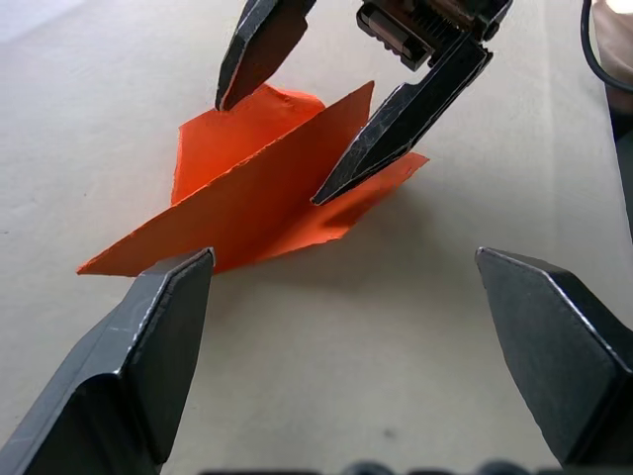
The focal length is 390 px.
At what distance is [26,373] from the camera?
118 mm

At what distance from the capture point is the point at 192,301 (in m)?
0.083

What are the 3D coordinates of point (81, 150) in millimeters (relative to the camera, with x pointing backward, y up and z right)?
(-168, 37, -103)

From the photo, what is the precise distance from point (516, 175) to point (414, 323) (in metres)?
0.127

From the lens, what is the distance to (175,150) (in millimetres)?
180

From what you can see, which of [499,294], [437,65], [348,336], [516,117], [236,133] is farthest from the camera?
[516,117]

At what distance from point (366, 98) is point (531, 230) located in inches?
4.49

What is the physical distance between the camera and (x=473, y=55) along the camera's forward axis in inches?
4.94

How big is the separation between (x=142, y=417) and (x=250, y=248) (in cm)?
9.9

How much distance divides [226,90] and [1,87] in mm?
116

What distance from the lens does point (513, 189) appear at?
0.222 meters

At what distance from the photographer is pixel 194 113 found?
196 millimetres

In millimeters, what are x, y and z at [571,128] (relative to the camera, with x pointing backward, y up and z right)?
(-273, 77, 180)

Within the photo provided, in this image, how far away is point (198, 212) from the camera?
12.3 centimetres

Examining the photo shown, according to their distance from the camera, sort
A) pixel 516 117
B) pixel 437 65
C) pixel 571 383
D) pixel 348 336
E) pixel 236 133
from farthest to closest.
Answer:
pixel 516 117
pixel 236 133
pixel 348 336
pixel 437 65
pixel 571 383

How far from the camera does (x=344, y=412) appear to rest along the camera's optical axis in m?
0.135

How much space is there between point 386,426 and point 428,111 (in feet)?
0.358

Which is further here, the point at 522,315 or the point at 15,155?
the point at 15,155

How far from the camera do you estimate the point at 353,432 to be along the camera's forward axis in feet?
0.433

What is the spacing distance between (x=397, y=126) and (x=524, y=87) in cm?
21.6

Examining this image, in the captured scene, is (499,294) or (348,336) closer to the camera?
(499,294)

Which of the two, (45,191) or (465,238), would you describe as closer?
(45,191)

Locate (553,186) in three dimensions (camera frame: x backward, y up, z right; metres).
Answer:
(-0.233, 0.030, 0.143)
